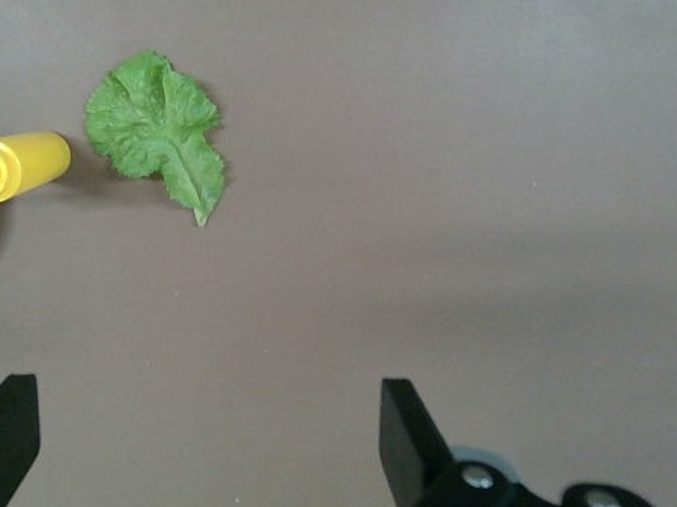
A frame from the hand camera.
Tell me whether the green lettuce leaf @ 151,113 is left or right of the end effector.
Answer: Left.
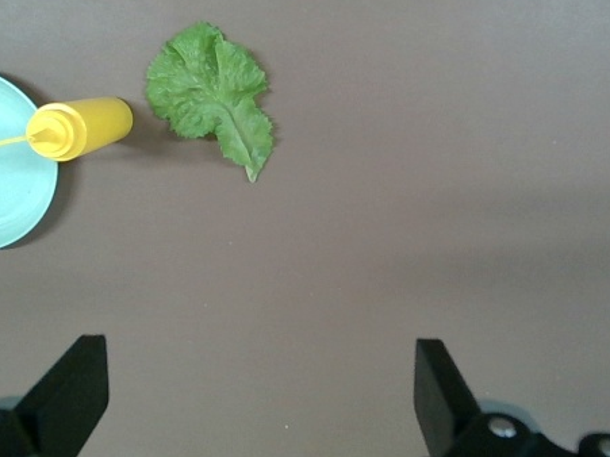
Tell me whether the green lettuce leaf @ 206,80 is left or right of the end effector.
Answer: Left.
